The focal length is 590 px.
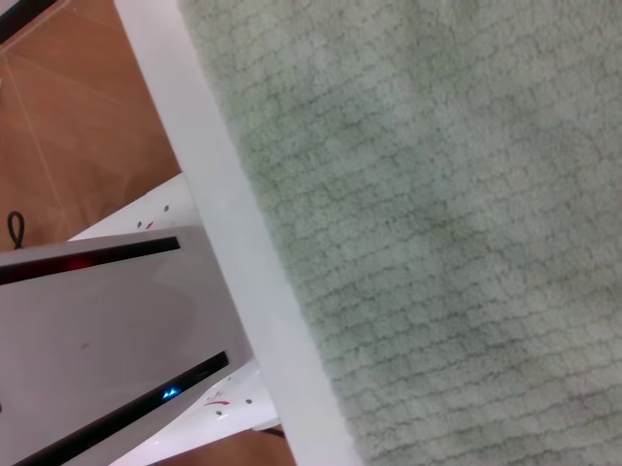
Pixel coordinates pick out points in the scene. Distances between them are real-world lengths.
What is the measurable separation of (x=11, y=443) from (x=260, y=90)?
292mm

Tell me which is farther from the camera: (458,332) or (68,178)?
(68,178)

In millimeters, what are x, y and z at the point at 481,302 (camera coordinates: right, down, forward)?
(66, 27, 237)

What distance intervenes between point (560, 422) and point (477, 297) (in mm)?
57

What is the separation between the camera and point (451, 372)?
0.803ft

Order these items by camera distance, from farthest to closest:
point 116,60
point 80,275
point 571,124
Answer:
point 116,60
point 80,275
point 571,124

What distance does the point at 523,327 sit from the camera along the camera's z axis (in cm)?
23.3

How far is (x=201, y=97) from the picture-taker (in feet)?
0.916

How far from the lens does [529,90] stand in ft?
0.727

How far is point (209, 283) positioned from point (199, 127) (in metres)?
0.418

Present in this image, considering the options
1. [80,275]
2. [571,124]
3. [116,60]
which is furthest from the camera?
[116,60]

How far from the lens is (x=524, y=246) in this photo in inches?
9.01

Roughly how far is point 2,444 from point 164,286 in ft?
0.795

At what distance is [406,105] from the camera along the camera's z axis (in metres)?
0.237

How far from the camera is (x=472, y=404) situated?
244 mm

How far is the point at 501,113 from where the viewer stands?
0.226 m

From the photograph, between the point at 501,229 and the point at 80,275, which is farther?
the point at 80,275

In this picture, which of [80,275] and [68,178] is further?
[68,178]

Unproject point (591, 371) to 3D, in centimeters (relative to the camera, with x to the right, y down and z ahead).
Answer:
(10.4, 5.2, 22.6)

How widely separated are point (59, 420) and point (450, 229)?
327 mm

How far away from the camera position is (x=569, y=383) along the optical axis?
0.229m

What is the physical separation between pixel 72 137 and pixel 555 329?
112.1cm

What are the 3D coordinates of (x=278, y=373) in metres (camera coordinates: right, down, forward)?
(-0.019, 0.066, 0.281)
